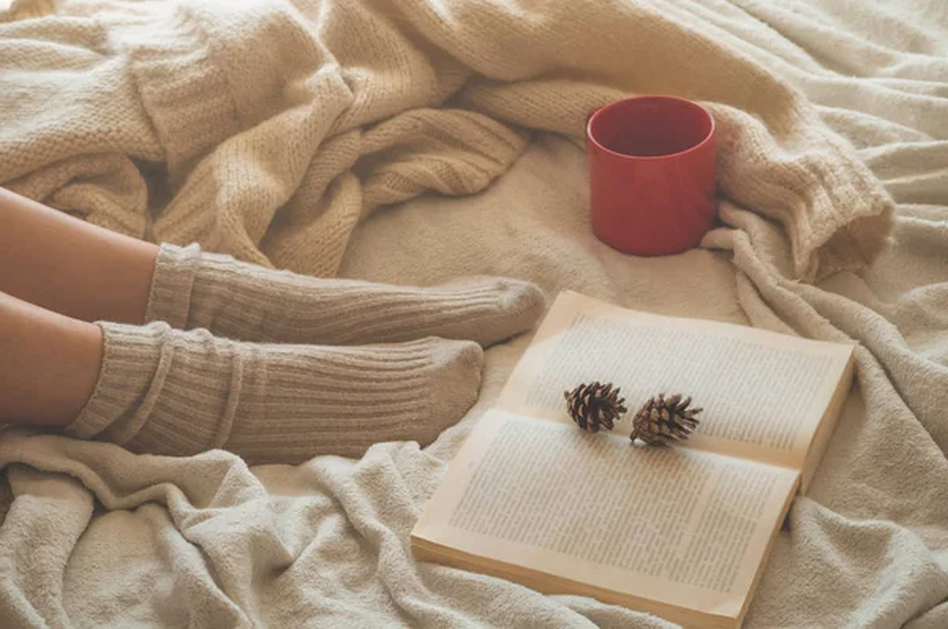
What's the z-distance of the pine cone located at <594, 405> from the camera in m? about 1.17 m
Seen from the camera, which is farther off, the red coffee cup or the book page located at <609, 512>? the red coffee cup
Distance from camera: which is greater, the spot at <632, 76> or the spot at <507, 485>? the spot at <632, 76>
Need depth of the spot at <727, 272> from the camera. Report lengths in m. about 1.32 m
